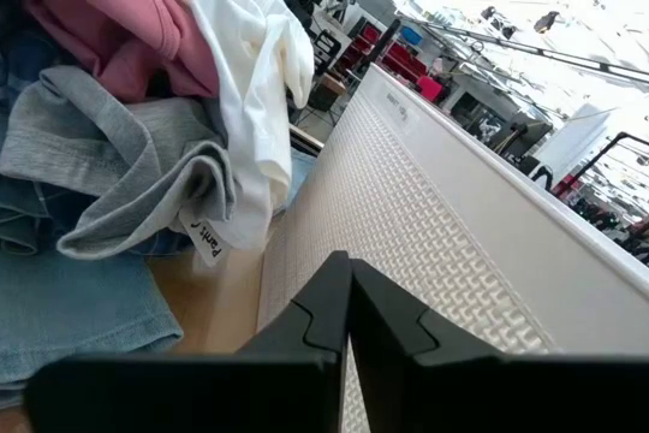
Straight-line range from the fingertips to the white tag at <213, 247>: 13.4 cm.
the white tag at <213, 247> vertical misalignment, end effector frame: Down by 4.0 cm.
